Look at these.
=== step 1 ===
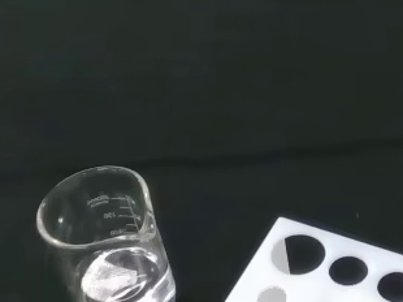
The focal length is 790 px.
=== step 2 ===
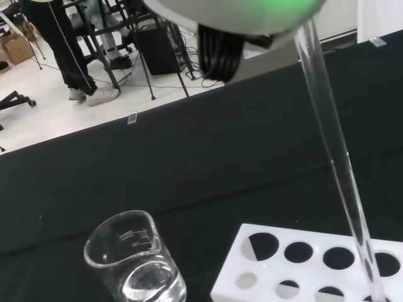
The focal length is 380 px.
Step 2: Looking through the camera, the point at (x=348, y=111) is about 57.4 centimeters away.
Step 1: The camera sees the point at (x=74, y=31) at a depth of 81.5 centimeters.
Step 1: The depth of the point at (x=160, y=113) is 69.7 centimeters.
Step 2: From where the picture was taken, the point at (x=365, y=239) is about 21.6 centimeters away.
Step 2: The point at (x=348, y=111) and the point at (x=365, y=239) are 39.4 centimeters apart.
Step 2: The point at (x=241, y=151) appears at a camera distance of 57.2 centimeters.
